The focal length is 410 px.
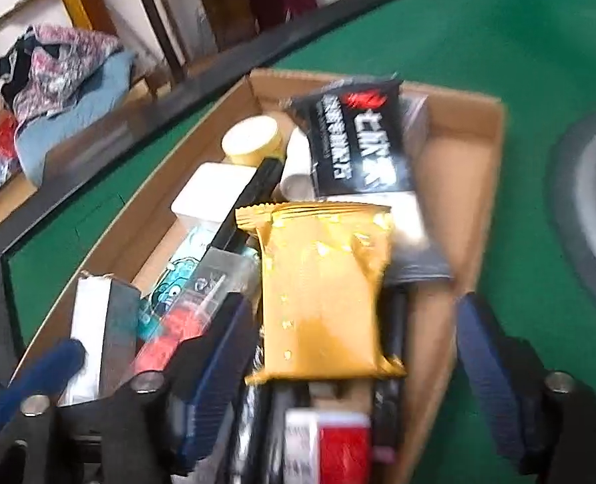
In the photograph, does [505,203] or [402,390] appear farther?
[505,203]

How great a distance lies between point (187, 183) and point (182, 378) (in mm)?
200

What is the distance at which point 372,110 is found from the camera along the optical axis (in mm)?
213

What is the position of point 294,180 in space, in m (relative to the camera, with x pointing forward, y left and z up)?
(0.235, 0.002, 0.035)

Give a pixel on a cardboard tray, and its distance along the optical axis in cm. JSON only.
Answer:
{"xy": [459, 186], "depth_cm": 23.1}

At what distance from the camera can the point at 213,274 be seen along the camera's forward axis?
187 mm

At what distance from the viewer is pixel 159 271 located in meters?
0.249

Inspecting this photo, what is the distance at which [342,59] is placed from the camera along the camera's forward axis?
0.354 m

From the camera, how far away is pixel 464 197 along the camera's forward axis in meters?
0.225

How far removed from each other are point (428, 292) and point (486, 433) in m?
0.076

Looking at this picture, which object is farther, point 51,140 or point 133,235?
point 51,140

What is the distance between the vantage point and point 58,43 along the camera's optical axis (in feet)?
3.694

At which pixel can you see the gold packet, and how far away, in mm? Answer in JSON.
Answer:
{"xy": [326, 293], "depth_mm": 159}

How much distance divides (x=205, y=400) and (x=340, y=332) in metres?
0.089

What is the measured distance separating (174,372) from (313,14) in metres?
0.449

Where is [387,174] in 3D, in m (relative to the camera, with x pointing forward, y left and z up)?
(0.197, -0.044, 0.033)

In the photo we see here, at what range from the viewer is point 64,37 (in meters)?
1.141

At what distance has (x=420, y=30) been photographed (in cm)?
36.2

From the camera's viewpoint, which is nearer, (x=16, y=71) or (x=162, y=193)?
(x=162, y=193)

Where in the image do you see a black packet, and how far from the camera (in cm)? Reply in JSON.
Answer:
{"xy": [360, 145], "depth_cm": 20.8}
